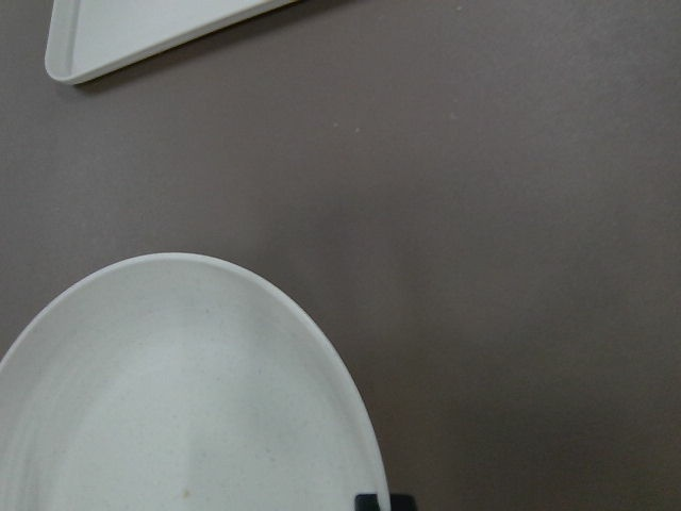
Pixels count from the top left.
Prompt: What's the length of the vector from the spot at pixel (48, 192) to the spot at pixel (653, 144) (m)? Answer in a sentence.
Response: The actual distance between the spot at pixel (48, 192) and the spot at pixel (653, 144) is close to 0.379 m.

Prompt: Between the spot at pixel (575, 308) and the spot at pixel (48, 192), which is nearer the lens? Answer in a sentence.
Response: Comparing the spot at pixel (48, 192) and the spot at pixel (575, 308), the smaller distance from the camera belongs to the spot at pixel (575, 308).

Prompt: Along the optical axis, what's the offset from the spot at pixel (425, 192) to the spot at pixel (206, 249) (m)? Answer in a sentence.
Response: Depth-wise, the spot at pixel (206, 249) exceeds the spot at pixel (425, 192) by 0.039 m.

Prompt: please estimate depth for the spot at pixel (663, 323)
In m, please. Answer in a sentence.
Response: From where the picture was taken, the spot at pixel (663, 323) is about 0.197 m away.

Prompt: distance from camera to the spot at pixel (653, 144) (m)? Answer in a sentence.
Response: From where the picture was taken, the spot at pixel (653, 144) is about 0.216 m away.

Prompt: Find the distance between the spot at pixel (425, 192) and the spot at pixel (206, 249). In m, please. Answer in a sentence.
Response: In the real scene, the spot at pixel (425, 192) and the spot at pixel (206, 249) are separated by 0.130 m, point to point.

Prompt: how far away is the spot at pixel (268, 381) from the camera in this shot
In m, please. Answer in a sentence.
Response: The camera is separated from the spot at pixel (268, 381) by 0.217 m.

